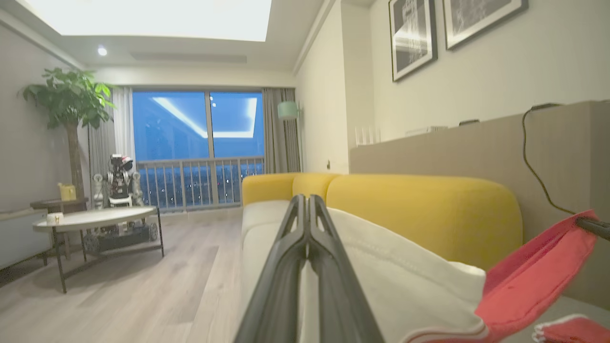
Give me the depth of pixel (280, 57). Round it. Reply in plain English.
From the lens, pixel (280, 57) is about 315 cm away.
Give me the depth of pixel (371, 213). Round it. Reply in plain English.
From the lens, pixel (371, 213) is about 104 cm away.
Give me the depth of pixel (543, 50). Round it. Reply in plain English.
From the lens, pixel (543, 50) is about 78 cm away.
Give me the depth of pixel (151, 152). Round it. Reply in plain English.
From the lens, pixel (151, 152) is about 317 cm away.
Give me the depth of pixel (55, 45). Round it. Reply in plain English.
From the lens, pixel (55, 45) is about 231 cm away.
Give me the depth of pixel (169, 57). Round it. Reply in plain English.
From the lens, pixel (169, 57) is about 291 cm away.
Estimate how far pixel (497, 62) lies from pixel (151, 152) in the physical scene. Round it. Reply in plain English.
The 3D distance between pixel (151, 152) and pixel (497, 62) comes to 366 cm.
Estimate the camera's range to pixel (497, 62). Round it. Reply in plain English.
Looking through the camera, pixel (497, 62) is about 95 cm away.
